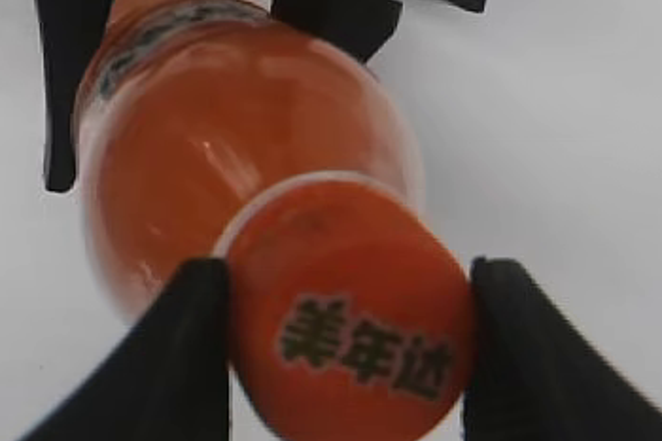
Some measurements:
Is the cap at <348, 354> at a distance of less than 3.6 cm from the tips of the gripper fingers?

Yes.

